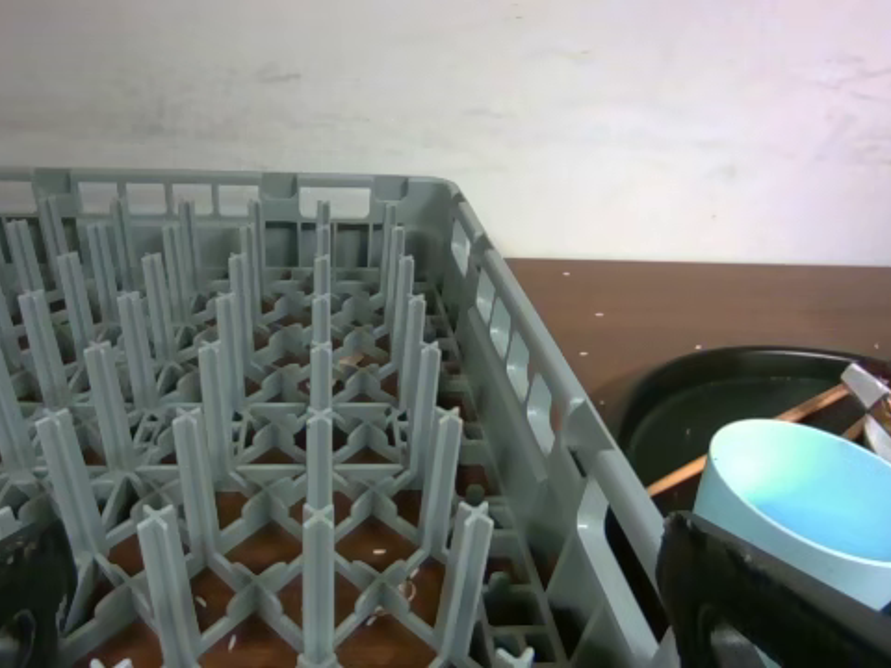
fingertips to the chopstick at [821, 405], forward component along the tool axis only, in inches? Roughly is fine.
11in

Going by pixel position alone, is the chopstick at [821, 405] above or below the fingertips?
above

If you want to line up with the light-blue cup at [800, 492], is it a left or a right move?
right

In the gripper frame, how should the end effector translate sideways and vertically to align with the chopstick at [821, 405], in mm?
right 313mm and down 154mm

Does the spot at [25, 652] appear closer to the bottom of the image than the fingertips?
yes

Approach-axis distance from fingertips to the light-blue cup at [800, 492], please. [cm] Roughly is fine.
14cm

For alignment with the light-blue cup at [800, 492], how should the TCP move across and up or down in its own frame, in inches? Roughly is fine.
right 7in and down 4in

